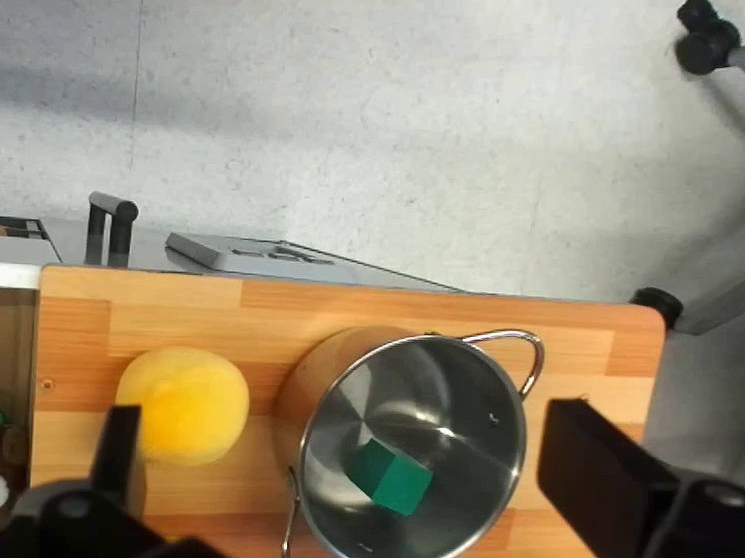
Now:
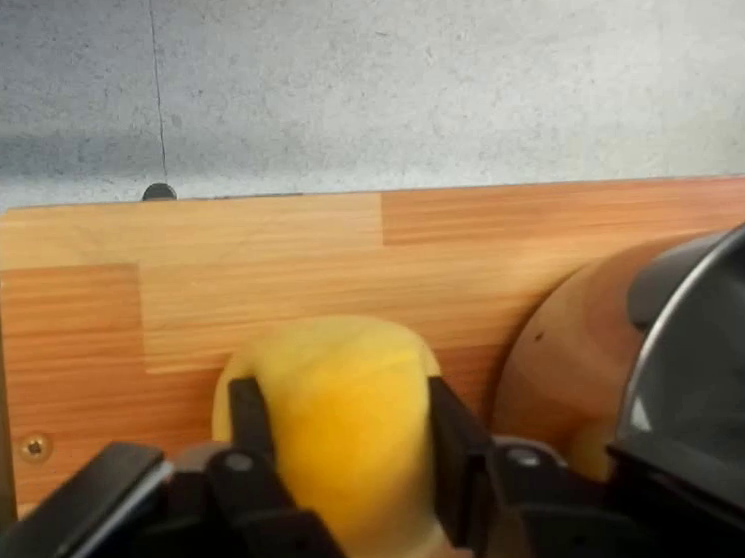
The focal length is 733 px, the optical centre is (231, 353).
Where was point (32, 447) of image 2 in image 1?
[46, 384]
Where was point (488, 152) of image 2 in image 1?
[401, 146]
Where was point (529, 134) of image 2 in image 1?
[437, 136]
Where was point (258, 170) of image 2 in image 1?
[211, 129]
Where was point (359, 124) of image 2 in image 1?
[301, 104]
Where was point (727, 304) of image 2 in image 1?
[408, 362]
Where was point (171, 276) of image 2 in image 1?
[128, 309]
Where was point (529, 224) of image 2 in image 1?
[319, 305]
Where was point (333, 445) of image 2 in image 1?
[186, 415]
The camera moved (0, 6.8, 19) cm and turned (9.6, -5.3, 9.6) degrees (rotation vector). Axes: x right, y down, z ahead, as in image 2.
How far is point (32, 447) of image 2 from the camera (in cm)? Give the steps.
In image 1: (46, 384)
Lens distortion: small
With the camera's turn undone = (46, 384) rotated by (-9.6, 5.3, -9.6) degrees = (131, 532)
Shift in x = 131 - 32 = 99 px
Pixels from centre = 131 - 231 = -100 px
Depth = (focal length × move right - pixels from centre × move ahead) / shift = (733 × 0 - (-100) × 19) / 99 = (0 - (-1900)) / 99 = 1900 / 99 = 19.2 cm
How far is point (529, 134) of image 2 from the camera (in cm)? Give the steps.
In image 1: (437, 136)
Lens distortion: small
With the camera's turn undone = (437, 136) rotated by (-9.6, 5.3, -9.6) degrees = (474, 224)
Shift in y = 224 - 134 = 90 px
Pixels from centre = 224 - 353 = -129 px
Depth = (focal length × move down - pixels from centre × move ahead) / shift = (733 × 6.8 - (-129) × 19) / 90 = (4984.4 - (-2451)) / 90 = 7435.4 / 90 = 82.6 cm
